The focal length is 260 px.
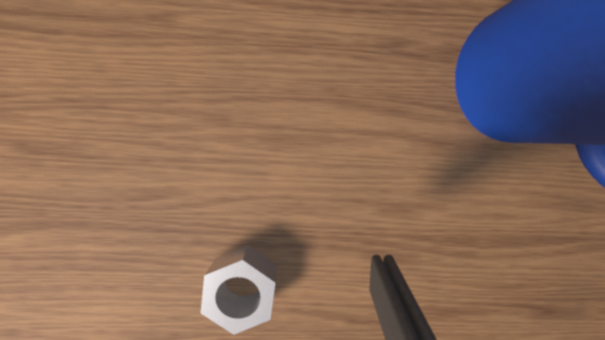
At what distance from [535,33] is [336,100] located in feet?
0.243

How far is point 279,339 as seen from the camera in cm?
14.0

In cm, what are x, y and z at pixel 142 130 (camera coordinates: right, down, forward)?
(-7.7, -1.9, 12.3)

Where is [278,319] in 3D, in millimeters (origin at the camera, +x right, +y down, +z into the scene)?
(-13, 81, 138)

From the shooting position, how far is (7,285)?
0.423 ft

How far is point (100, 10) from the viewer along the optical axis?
11.5 centimetres

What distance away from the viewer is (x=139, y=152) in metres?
0.124

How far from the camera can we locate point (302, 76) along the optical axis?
12.3 cm

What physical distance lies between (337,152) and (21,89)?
150 mm

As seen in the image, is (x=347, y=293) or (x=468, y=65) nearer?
(x=468, y=65)

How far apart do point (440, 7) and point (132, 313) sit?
21.7 centimetres

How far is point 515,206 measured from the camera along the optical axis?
137mm

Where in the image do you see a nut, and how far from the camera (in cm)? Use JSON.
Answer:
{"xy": [233, 304], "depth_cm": 12.7}

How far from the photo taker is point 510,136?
0.385ft

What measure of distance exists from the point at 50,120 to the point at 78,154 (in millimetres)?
19

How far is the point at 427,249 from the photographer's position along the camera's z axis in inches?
5.41
